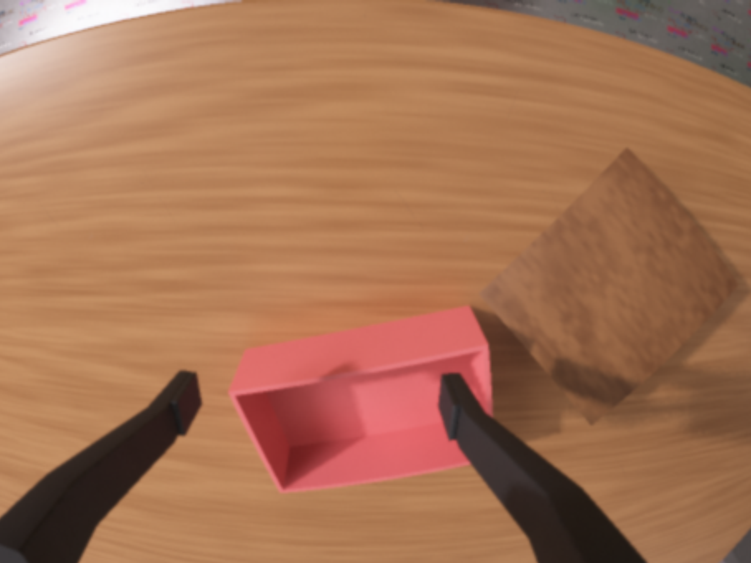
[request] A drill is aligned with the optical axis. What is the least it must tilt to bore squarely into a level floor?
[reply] around 24 deg
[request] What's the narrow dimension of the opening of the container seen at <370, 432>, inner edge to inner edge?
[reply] around 58 mm
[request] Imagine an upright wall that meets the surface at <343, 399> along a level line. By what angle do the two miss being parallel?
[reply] around 90 deg
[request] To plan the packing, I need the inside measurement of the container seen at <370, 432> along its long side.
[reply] around 94 mm
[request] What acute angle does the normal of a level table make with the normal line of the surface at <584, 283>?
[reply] around 29 deg
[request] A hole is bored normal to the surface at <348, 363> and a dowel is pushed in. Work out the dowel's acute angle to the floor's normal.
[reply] around 89 deg
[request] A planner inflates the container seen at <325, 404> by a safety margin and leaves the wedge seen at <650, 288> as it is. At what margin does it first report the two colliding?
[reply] around 6 mm
